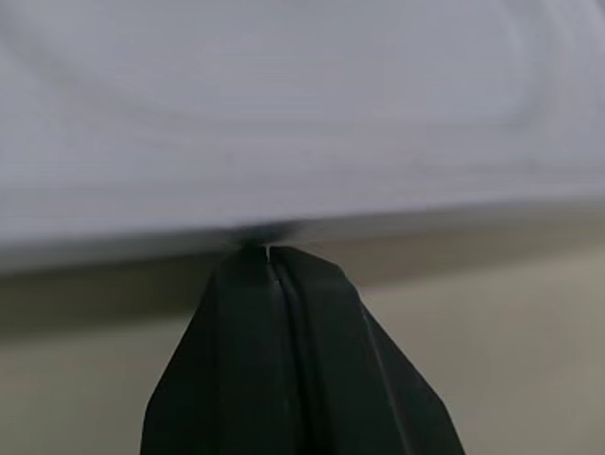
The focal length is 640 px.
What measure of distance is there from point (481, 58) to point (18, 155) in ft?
0.363

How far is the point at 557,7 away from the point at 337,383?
0.464ft

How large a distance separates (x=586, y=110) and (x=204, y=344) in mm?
129

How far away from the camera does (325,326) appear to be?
0.071 m

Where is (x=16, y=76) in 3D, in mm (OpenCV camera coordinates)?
(-39, -21, 83)

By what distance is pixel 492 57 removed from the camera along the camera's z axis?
15.5 centimetres

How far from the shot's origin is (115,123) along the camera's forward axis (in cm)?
8.8

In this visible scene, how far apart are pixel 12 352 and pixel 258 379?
34 mm

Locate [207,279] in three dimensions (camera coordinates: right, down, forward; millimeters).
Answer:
(-13, 7, 87)

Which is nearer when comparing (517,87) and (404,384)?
(404,384)

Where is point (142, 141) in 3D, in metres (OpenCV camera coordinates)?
(-0.023, -0.012, 0.090)

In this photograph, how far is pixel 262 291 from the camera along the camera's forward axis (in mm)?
76

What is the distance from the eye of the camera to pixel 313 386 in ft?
0.212

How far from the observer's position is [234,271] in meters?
0.080

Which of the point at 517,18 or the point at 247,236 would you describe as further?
the point at 517,18

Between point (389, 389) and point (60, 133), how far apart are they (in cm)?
5.4

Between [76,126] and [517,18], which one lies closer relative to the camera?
[76,126]

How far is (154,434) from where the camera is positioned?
62mm

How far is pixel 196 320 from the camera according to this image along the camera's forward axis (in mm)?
76

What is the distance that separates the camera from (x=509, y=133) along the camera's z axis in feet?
0.481
